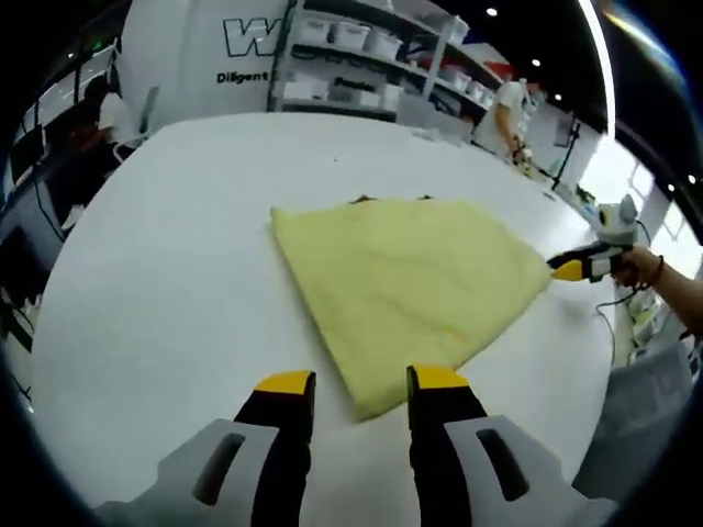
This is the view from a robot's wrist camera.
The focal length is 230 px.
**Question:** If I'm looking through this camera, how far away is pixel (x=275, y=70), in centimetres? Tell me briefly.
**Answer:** The depth is 165.3 cm.

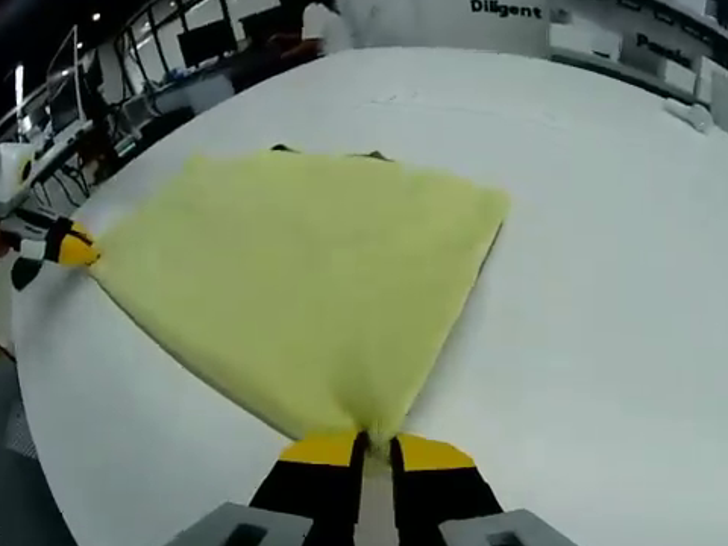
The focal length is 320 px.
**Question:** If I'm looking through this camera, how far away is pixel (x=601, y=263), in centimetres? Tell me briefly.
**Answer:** The depth is 16.4 cm.

